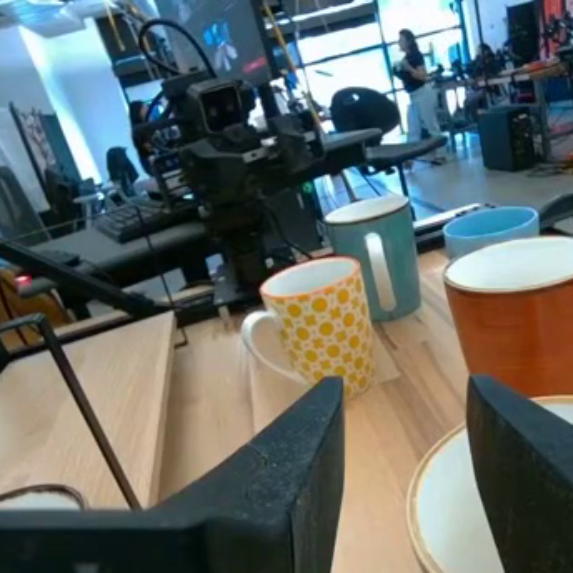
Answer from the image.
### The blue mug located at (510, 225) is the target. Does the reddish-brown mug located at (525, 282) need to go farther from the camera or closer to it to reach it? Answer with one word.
farther

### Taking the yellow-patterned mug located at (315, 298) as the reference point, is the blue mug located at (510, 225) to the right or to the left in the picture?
right

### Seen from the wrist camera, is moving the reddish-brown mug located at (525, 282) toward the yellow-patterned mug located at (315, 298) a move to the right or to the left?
left

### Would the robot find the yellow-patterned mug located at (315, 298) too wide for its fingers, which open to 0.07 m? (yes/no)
yes

